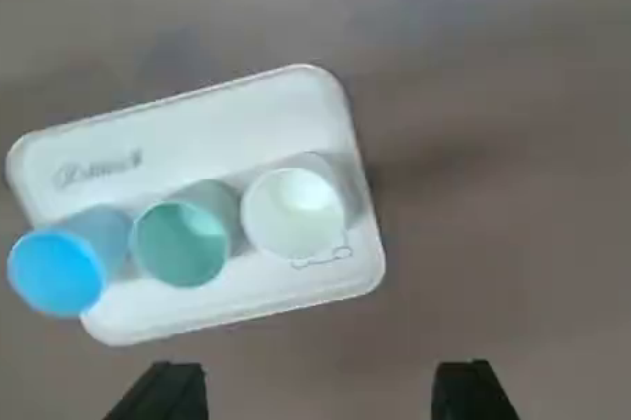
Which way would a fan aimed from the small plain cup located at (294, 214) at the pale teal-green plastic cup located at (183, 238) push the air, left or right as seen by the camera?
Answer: left
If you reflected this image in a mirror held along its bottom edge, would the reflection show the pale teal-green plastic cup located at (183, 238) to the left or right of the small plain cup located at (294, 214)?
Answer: left
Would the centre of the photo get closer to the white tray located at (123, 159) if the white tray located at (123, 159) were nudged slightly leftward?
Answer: no
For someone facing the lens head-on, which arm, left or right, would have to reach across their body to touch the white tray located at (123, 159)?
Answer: left
